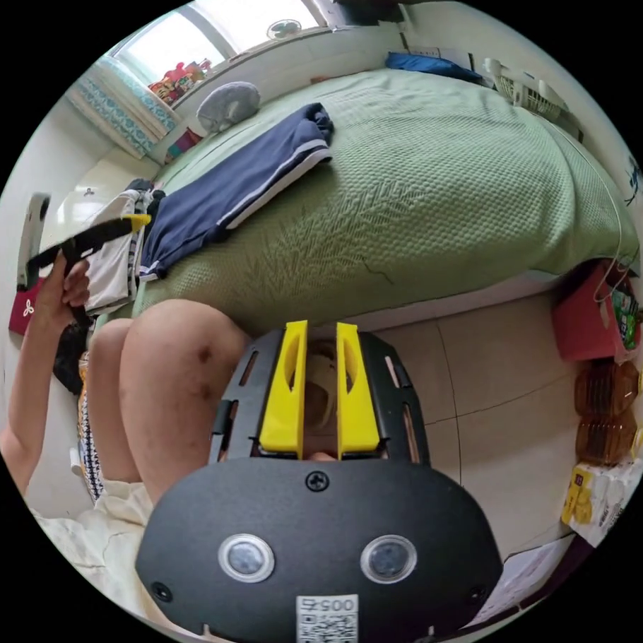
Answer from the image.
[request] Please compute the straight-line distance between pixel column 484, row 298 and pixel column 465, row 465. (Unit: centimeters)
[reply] Roughly 50 cm in a straight line.
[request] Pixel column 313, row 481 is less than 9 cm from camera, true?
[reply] yes
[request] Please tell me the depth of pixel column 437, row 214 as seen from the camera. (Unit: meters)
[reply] 0.16 m or so.
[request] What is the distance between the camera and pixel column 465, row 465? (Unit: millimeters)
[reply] About 379 mm.
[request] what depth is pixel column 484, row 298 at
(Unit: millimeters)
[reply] Maybe 457 mm.
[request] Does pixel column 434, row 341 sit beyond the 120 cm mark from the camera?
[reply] no
